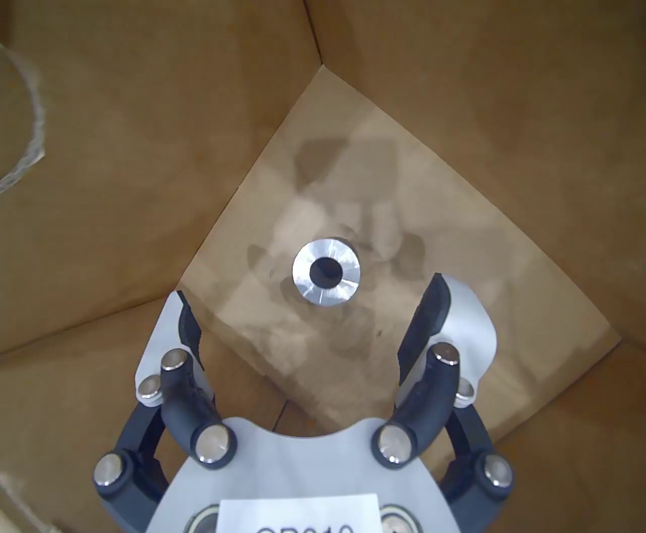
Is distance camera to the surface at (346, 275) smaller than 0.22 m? yes
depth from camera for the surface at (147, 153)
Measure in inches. around 4.5 in
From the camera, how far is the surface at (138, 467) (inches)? around 2.6 in
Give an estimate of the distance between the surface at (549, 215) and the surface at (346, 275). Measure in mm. around 112 mm
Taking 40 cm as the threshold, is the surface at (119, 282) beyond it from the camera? no
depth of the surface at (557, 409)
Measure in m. around 0.163 m
